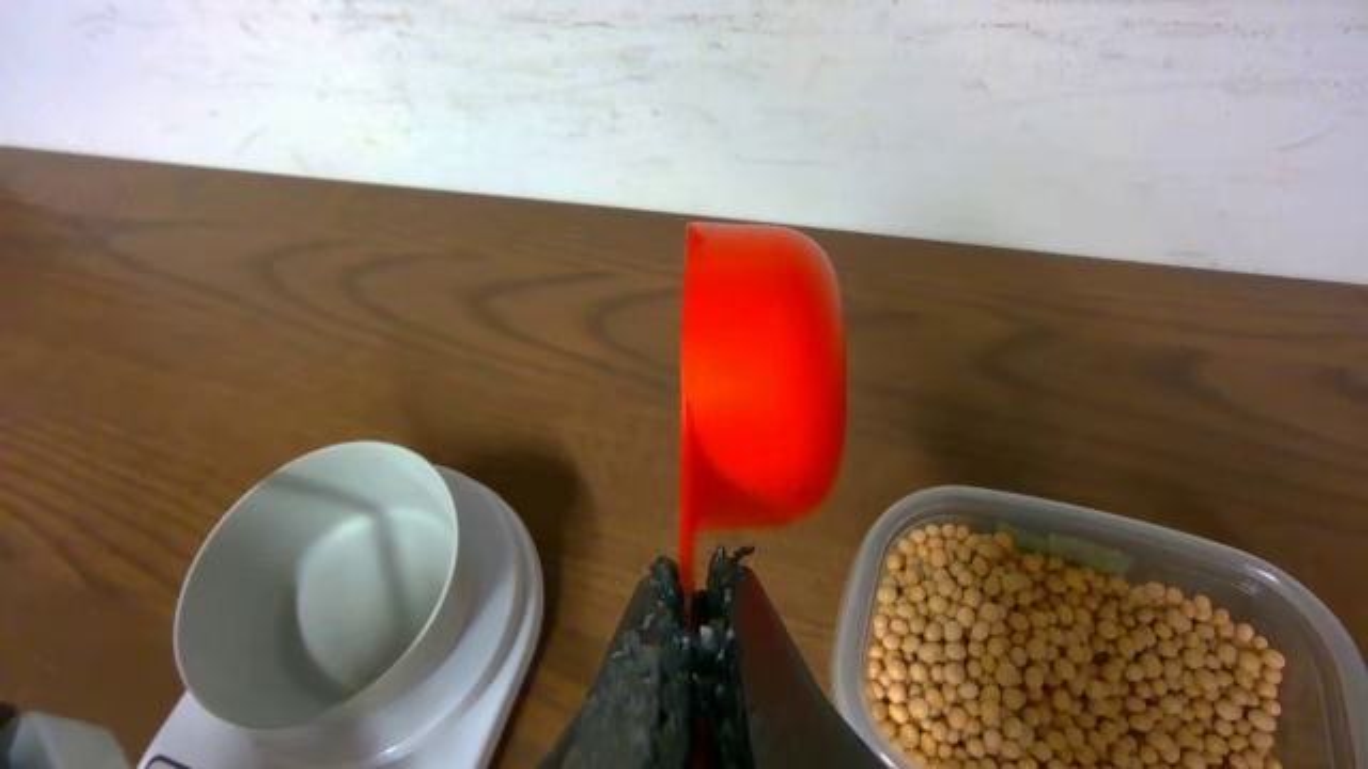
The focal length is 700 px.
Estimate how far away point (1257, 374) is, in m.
0.367
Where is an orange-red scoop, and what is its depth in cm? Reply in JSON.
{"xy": [762, 349], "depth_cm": 9.6}
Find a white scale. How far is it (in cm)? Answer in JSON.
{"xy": [467, 693], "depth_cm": 29.2}
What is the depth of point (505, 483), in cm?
39.3
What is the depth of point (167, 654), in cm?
36.1
